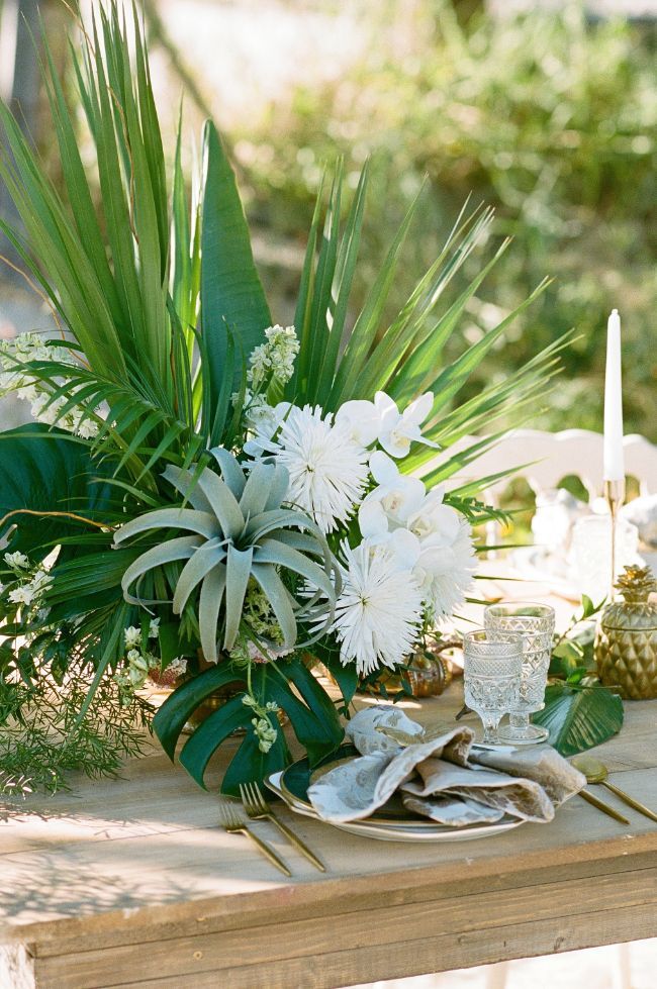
estimated depth of the gold fork @ x=267, y=813: 1.8 m
the white ceramic plate @ x=399, y=829–the gold candlestick holder @ x=614, y=512 distance: 0.7 m
